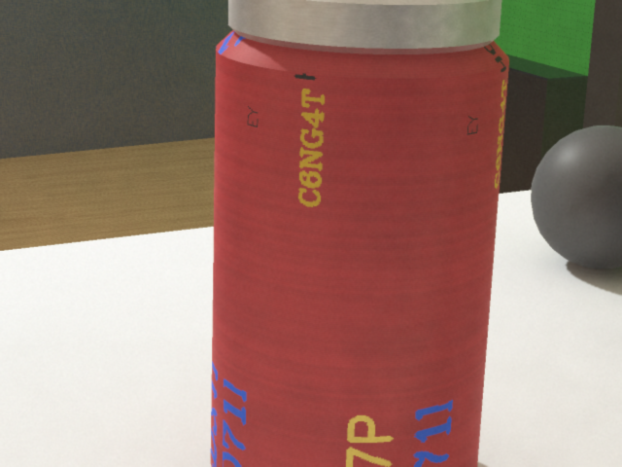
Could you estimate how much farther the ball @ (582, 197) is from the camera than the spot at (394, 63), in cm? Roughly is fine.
25 cm
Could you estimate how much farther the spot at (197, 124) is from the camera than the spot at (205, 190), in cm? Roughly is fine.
58 cm
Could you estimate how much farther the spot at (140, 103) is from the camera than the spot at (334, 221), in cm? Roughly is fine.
375 cm
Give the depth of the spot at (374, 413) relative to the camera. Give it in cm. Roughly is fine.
36 cm
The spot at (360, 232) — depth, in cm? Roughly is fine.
34 cm
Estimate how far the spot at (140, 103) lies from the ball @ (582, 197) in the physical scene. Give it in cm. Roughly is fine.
359 cm
